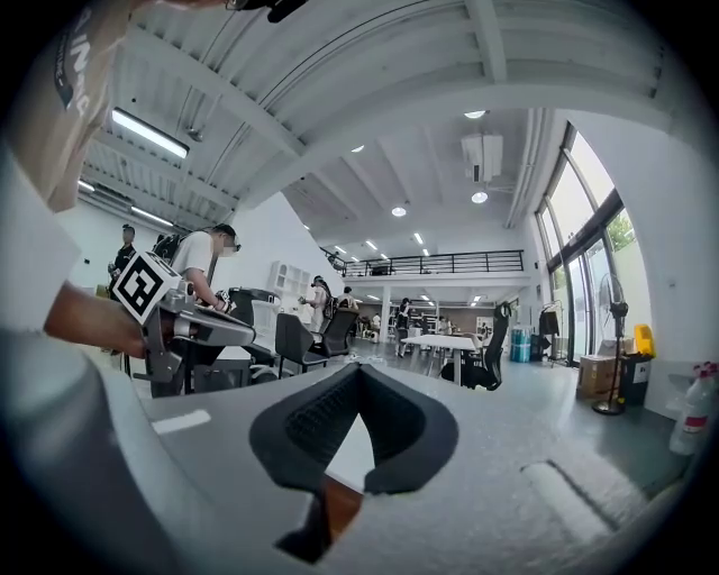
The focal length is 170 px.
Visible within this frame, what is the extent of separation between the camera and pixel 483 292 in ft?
18.16

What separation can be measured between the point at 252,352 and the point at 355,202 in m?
6.85

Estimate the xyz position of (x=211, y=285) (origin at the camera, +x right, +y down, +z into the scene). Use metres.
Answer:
(-2.130, 0.048, 2.010)

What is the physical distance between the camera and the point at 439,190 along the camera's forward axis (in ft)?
17.57

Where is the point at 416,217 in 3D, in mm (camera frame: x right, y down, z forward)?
(2366, -2690, 6535)

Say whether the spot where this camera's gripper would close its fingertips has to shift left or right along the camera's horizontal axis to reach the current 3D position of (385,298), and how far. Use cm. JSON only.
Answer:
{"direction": "right", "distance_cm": 105.9}

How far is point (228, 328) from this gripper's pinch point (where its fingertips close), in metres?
0.19

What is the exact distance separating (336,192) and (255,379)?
6.53m

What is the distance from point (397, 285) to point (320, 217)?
4.80 meters

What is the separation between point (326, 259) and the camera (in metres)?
5.13

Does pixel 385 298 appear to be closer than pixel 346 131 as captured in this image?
No

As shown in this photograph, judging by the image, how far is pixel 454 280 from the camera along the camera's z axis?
540.6cm

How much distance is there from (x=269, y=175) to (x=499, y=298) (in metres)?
8.01

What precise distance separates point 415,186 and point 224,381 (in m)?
6.94

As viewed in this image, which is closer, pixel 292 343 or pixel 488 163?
pixel 292 343

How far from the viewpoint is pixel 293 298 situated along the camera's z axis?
387.1 cm

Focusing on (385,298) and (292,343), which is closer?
(292,343)

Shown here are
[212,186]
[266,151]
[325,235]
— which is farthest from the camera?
[325,235]

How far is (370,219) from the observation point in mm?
7434

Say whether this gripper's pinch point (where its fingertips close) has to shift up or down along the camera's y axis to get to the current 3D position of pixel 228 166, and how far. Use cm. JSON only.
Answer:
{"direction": "up", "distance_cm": 163.9}

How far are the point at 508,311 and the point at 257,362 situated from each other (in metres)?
2.79

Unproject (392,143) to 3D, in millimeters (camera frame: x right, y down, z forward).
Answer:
(970, -3990, 4004)

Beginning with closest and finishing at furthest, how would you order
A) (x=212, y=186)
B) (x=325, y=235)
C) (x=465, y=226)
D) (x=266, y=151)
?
(x=266, y=151) < (x=212, y=186) < (x=465, y=226) < (x=325, y=235)

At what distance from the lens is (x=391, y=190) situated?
5916mm

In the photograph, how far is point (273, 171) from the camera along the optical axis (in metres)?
1.68

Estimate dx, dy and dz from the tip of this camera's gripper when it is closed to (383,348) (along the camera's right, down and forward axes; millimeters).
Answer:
(761, 1953, 4803)

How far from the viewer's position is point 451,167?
4.30m
